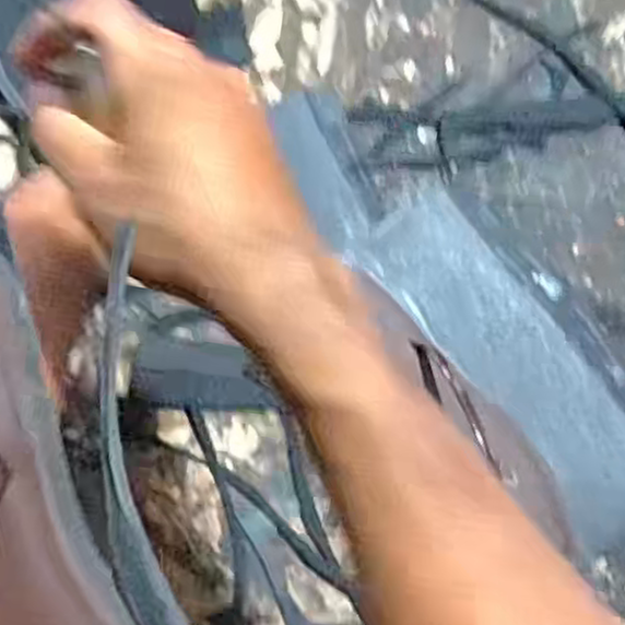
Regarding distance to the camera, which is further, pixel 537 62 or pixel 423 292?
pixel 537 62

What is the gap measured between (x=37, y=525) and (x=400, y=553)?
0.369 feet

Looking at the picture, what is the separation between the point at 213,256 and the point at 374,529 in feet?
0.347

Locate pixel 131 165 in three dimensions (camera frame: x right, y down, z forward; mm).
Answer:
(-63, -50, 291)

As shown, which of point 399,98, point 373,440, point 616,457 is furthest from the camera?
point 399,98

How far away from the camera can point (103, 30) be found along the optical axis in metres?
0.290

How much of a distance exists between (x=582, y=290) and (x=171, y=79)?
15.94 inches

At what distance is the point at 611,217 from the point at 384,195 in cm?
17.2

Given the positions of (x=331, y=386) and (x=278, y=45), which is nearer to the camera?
(x=331, y=386)

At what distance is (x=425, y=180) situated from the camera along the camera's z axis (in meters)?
0.621

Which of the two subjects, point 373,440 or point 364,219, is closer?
point 373,440

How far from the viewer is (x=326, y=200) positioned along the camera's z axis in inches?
23.72

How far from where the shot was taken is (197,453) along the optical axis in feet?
1.873

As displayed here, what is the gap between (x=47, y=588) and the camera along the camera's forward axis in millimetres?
234

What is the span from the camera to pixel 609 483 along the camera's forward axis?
1.875 feet

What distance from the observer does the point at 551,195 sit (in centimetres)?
62.3

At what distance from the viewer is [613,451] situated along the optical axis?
57.4cm

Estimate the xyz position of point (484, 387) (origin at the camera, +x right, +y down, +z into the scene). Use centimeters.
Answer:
(12.1, 5.3, 57.7)

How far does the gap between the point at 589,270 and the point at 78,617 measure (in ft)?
1.572

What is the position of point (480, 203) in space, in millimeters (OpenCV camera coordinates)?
(125, -80, 620)

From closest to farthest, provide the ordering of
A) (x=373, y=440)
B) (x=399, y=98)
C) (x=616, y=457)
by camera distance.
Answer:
(x=373, y=440) → (x=616, y=457) → (x=399, y=98)

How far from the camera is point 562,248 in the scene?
0.612 metres

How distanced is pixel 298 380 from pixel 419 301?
321 mm
